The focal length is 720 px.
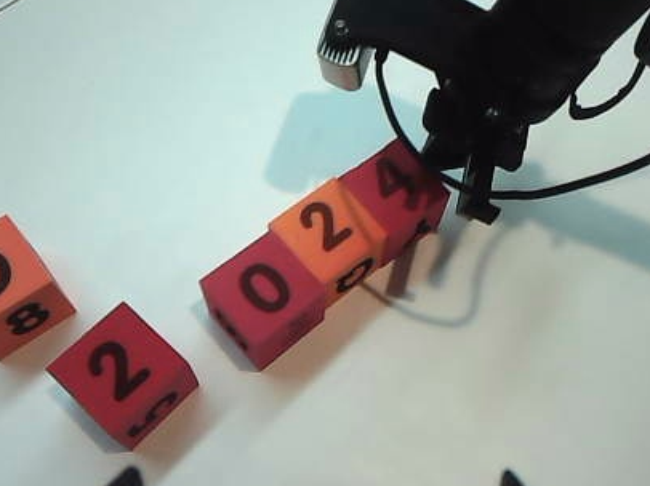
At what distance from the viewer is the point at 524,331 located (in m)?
0.457

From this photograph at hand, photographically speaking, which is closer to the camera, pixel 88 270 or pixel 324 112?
pixel 88 270

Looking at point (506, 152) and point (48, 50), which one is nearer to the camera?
point (506, 152)

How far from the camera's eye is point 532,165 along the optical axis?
510 mm

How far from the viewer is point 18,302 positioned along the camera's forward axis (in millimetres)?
407

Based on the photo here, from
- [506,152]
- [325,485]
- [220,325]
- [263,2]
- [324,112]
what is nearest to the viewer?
[506,152]

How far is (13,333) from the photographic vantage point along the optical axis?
42.8cm

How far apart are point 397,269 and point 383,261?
0.058 feet

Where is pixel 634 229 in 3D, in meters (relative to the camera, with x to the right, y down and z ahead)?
(0.215, -0.009, 0.490)

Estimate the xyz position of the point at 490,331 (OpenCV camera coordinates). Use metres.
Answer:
(0.105, 0.057, 0.457)

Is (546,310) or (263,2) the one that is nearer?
(546,310)

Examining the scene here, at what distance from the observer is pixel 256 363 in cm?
43.1

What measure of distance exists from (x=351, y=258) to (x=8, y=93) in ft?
0.909

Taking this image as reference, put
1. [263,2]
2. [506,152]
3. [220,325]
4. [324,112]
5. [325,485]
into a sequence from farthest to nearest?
1. [263,2]
2. [324,112]
3. [220,325]
4. [325,485]
5. [506,152]

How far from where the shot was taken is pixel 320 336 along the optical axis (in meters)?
0.453

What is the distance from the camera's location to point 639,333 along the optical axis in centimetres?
45.9

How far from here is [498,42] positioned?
33.9 cm

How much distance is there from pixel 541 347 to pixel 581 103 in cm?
19.9

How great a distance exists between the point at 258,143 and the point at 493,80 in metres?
0.204

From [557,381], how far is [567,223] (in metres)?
0.112

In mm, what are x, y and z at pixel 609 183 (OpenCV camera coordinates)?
(204, -43, 505)

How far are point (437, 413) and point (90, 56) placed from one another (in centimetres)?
34.9

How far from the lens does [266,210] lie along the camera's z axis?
0.489 metres
